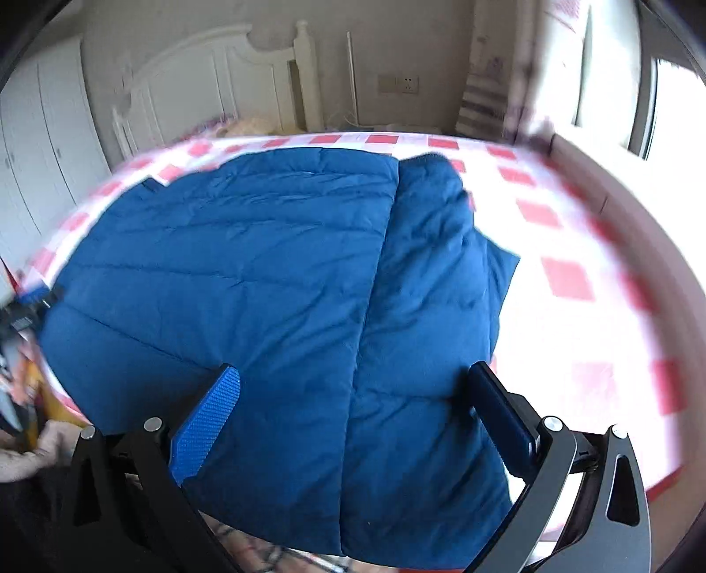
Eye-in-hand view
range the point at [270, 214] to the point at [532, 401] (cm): 21.5
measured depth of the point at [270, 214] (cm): 18.4
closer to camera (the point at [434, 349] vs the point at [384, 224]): point at [434, 349]
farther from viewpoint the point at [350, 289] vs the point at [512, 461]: point at [350, 289]
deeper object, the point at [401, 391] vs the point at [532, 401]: point at [532, 401]
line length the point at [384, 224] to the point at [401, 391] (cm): 11.0
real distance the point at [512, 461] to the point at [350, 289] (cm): 10.7
